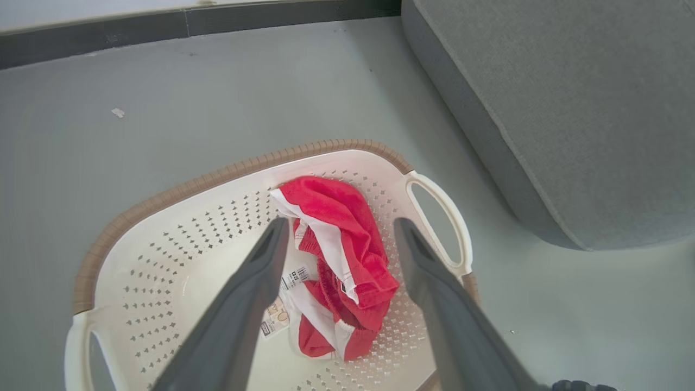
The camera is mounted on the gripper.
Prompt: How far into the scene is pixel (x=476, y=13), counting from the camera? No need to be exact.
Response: The camera is separated from pixel (x=476, y=13) by 35 cm.

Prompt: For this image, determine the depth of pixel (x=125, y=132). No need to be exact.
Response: The camera sees pixel (x=125, y=132) at a depth of 36 cm.

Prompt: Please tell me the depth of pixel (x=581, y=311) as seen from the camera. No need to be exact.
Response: Seen from the camera, pixel (x=581, y=311) lies at a depth of 42 cm.

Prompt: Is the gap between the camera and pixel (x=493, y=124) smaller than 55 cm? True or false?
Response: true

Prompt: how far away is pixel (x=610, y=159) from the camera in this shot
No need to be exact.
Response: Seen from the camera, pixel (x=610, y=159) lies at a depth of 30 cm.

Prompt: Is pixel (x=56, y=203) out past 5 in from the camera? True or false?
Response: true

